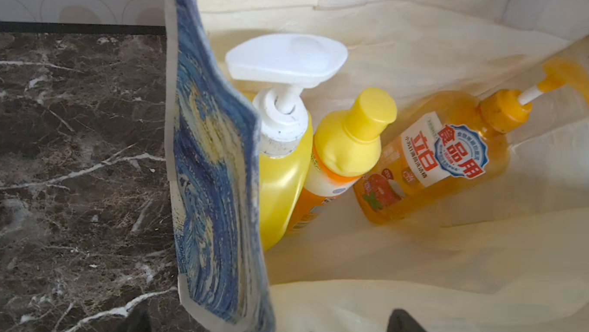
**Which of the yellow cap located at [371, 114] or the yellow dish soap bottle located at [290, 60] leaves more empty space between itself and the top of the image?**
the yellow cap

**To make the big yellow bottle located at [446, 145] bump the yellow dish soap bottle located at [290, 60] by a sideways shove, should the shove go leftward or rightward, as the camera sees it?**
leftward

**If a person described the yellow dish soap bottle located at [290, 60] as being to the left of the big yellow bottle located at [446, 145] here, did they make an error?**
no

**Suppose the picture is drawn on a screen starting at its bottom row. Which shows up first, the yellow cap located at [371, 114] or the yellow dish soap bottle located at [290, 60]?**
the yellow cap

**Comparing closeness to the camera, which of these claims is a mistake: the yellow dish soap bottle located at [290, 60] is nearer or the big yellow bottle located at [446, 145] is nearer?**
the big yellow bottle is nearer

